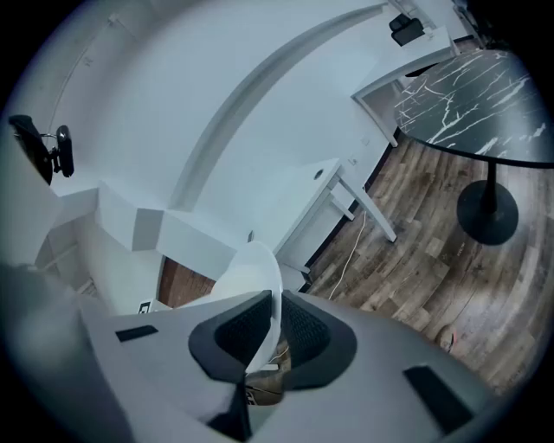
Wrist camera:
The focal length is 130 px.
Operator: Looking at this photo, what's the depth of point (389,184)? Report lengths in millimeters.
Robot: 955mm
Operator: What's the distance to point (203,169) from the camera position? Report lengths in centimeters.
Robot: 91.3cm
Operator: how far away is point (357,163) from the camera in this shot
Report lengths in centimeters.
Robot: 107.9cm
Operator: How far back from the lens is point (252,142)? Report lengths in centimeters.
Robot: 90.9cm
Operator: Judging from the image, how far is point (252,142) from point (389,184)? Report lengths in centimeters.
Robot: 125.7cm
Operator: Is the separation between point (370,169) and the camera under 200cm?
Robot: Yes
